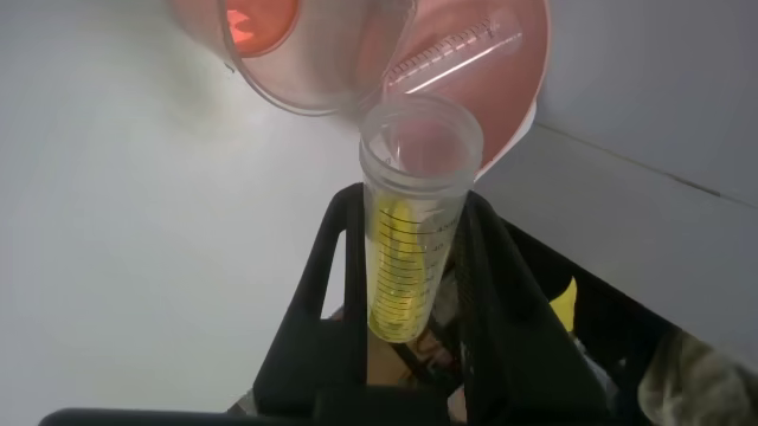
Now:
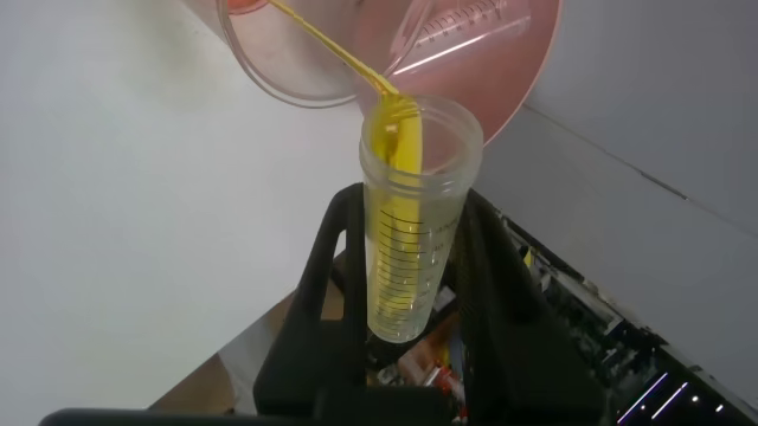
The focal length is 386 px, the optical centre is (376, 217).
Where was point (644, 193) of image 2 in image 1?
[676, 197]
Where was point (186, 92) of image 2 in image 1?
[210, 127]
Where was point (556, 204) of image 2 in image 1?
[588, 222]
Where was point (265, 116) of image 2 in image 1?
[282, 145]
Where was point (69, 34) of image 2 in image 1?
[112, 82]
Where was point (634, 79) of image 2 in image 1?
[640, 82]
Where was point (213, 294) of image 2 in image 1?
[244, 323]
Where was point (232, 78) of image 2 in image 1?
[250, 112]
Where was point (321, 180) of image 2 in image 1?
hidden
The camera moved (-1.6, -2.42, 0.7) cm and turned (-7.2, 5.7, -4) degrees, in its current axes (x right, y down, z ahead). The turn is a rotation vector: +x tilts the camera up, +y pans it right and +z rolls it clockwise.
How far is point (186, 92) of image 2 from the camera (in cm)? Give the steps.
Same point in image 1: (210, 127)
Lens distortion: small
With the camera's turn undone = (210, 127) rotated by (7.2, -5.7, 4) degrees = (163, 54)
Shift in y = 54 - 92 = -38 px
Pixels from centre = 54 - 217 = -163 px
Depth = (focal length * move down - pixels from centre * move ahead) / shift = (386 * (-2.42) - (-163) * 0.7) / (-38) = (-934.12 - (-114.1)) / (-38) = -820.02 / (-38) = 21.6 cm
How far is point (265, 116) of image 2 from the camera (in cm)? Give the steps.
Same point in image 1: (282, 145)
Lens distortion: small
With the camera's turn undone = (282, 145) rotated by (7.2, -5.7, 4) degrees = (244, 82)
Shift in y = 82 - 116 = -34 px
Pixels from centre = 82 - 217 = -135 px
Depth = (focal length * move down - pixels from centre * move ahead) / shift = (386 * (-2.42) - (-135) * 0.7) / (-34) = (-934.12 - (-94.5)) / (-34) = -839.62 / (-34) = 24.7 cm
